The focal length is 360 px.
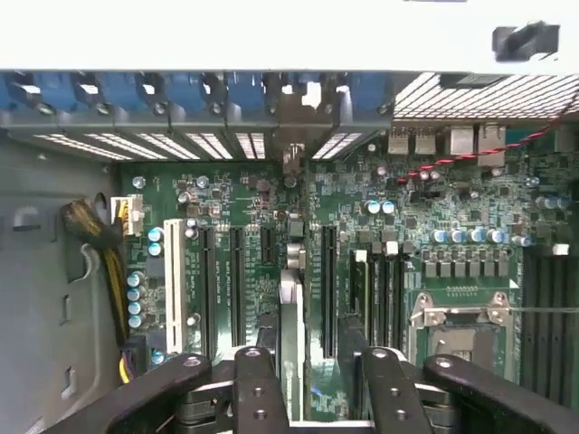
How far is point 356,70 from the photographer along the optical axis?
9.1cm

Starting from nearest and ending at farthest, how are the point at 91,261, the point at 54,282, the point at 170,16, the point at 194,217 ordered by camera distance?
the point at 170,16 < the point at 54,282 < the point at 91,261 < the point at 194,217

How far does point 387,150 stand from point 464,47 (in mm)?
141

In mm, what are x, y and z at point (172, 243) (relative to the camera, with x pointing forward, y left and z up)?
(227, 74, -14)

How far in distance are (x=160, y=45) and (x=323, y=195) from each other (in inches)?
6.55

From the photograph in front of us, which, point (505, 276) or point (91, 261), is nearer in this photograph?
point (91, 261)

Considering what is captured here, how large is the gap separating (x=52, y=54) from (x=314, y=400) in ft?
0.791

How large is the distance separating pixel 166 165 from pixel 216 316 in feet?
0.348

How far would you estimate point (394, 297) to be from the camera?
0.798 ft

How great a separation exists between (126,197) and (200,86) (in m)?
0.123

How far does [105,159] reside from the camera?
21.0 cm

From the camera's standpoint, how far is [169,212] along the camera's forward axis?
0.237 meters

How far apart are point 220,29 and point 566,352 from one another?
31.0cm

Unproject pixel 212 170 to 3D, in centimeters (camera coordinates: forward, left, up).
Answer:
(23.8, 5.1, 3.4)

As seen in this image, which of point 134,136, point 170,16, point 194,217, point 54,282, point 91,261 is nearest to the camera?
point 170,16

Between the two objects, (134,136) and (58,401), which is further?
(58,401)

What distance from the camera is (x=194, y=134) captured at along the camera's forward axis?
5.72 inches

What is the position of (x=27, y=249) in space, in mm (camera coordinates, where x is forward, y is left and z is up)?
(152, 113, -12)

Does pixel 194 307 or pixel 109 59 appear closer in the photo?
pixel 109 59

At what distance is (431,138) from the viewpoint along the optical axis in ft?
0.743

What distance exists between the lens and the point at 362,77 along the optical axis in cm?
11.4

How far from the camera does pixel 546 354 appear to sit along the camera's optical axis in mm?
255

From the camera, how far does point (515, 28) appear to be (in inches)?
3.65
